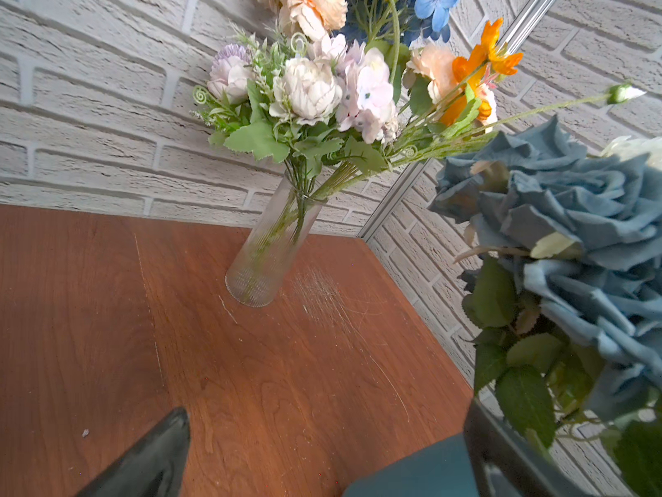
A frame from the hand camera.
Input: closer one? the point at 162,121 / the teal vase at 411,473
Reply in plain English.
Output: When the point at 162,121 and the teal vase at 411,473 are compared by distance to the camera, the closer is the teal vase at 411,473.
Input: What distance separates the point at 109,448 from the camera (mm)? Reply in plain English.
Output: The point at 109,448 appears at a camera distance of 245 millimeters.
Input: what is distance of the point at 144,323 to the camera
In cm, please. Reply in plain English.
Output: The camera sees the point at 144,323 at a depth of 33.7 centimeters.
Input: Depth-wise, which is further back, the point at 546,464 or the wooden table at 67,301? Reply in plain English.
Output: Of the point at 546,464 and the wooden table at 67,301, the more remote from the camera is the wooden table at 67,301.
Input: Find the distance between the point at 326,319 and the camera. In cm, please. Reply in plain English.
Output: From where the picture was taken, the point at 326,319 is about 51.9 centimeters away.
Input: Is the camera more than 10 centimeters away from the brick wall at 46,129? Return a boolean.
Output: True
